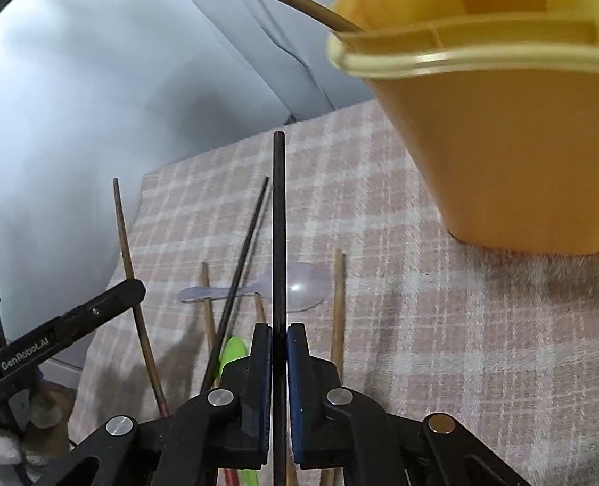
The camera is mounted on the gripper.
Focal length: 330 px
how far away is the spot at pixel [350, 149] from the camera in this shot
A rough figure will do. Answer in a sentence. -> Its depth is about 11 inches.
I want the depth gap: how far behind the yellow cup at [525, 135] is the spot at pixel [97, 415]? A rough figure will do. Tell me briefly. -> Roughly 8 inches.
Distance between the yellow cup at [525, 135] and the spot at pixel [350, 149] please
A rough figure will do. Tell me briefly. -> Around 8 inches.
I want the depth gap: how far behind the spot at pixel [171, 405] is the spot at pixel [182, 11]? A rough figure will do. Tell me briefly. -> 7 inches.
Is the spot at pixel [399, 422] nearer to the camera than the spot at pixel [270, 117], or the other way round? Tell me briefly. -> the spot at pixel [399, 422]
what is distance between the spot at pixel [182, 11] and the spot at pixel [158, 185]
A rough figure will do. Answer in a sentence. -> My estimate is 11 inches.
